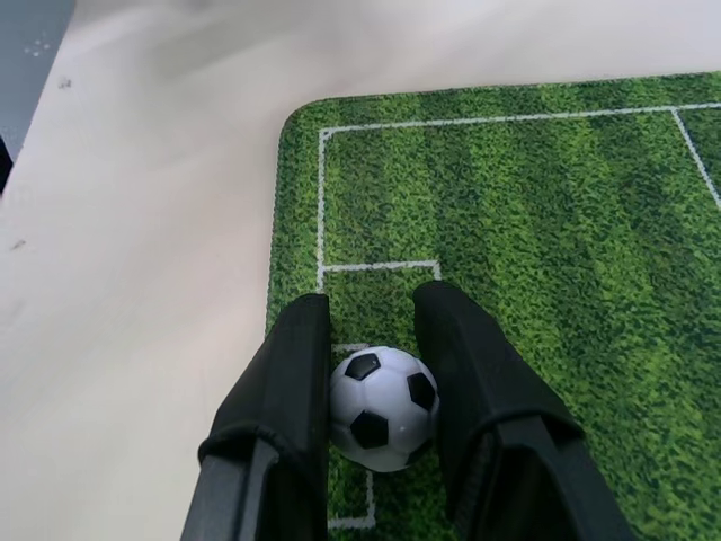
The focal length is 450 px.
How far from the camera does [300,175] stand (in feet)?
0.419

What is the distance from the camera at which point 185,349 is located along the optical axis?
11.1cm

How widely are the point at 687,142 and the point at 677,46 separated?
5.4 centimetres

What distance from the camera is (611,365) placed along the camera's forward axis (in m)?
0.099

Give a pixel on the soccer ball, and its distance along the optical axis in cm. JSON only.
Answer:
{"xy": [383, 407], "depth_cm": 7.4}

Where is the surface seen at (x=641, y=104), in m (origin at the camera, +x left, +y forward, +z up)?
(-0.089, 0.136, 0.051)

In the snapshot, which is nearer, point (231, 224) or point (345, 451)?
point (345, 451)

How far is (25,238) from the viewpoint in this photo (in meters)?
0.129

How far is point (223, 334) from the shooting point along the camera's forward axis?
111 millimetres

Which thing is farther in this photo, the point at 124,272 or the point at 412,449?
the point at 124,272

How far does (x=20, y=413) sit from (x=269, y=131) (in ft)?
0.340

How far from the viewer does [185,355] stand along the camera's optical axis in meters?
0.110

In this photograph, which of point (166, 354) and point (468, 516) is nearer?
point (468, 516)

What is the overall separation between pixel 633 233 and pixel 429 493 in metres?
0.083

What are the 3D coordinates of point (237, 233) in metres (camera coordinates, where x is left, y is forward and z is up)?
(0.033, 0.124, 0.010)

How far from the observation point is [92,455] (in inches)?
3.97

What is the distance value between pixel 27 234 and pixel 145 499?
0.280 feet

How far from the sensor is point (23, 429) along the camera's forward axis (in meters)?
0.103
